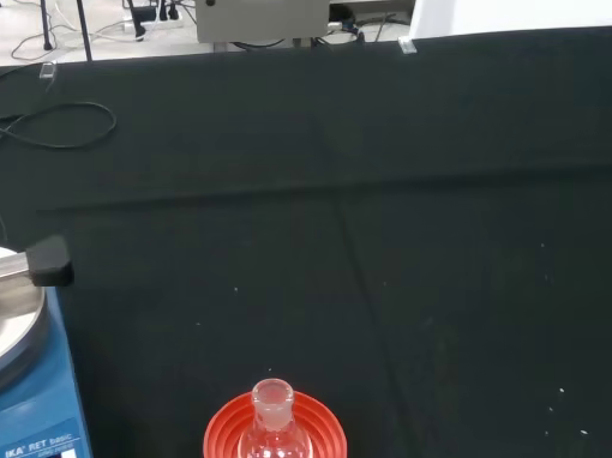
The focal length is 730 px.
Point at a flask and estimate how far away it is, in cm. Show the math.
Location: (274, 444)
Edge pixels: (243, 434), (309, 434)
Size in pixels = 309 − 243 = 66 px
Real size ≈ 4.3 cm
Depth = focal length × real size ÷ size in pixels = 730 × 4.3 ÷ 66 = 47.6 cm
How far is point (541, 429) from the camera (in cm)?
54.4
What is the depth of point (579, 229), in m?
0.718
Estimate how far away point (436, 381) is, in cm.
58.1
